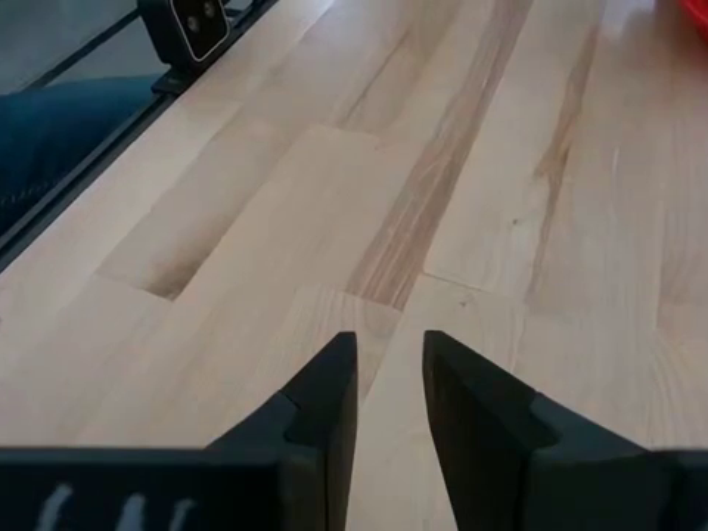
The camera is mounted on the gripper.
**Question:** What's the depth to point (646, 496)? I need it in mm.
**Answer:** 39 millimetres

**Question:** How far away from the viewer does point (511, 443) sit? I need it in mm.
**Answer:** 62 millimetres

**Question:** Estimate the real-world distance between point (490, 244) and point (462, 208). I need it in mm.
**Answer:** 23 millimetres

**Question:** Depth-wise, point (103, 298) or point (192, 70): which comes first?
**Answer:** Point (103, 298)

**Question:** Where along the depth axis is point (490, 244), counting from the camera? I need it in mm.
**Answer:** 210 millimetres

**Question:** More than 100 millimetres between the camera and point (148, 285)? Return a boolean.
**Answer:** True

